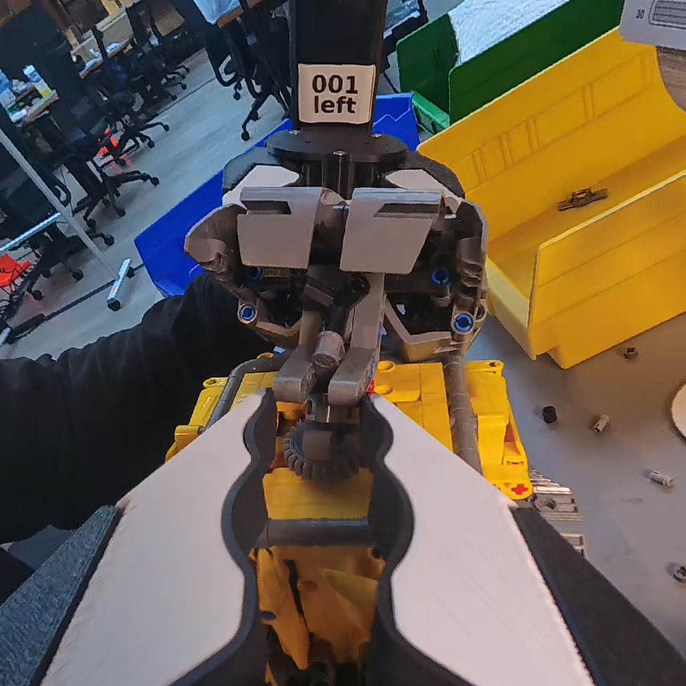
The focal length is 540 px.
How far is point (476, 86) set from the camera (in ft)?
1.919

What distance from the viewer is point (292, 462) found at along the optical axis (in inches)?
5.70

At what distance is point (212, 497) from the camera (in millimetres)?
91

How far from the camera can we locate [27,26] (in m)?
4.758

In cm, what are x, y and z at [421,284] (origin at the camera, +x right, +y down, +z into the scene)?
(2.2, -1.4, 16.5)

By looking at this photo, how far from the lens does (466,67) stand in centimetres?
57.2

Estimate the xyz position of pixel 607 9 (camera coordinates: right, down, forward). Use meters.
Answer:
(0.239, -0.290, 0.576)

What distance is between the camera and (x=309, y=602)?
0.139 metres

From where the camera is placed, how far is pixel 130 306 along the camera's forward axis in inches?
114.43

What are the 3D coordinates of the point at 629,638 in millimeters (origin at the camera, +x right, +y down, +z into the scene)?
(38, 40, 66)

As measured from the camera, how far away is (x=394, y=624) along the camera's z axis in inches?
2.63

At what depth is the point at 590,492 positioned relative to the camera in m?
0.286
